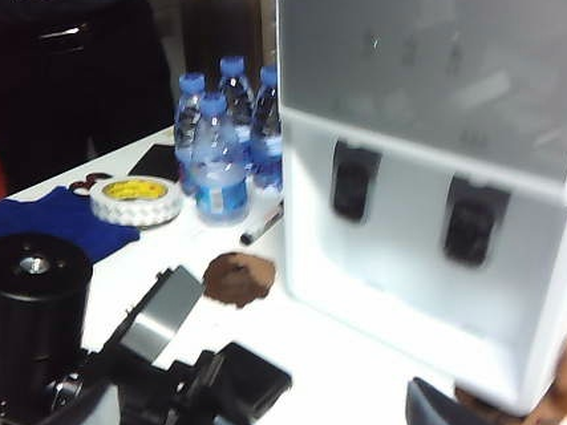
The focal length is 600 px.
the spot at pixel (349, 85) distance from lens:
0.438 m
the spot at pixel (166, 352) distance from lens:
0.569 m
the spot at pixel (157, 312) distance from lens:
0.323 m
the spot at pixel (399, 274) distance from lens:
0.575 m
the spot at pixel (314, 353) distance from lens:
0.562 m
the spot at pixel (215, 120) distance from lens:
0.706 m
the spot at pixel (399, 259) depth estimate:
0.563 m
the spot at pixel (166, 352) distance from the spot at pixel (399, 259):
0.236 m
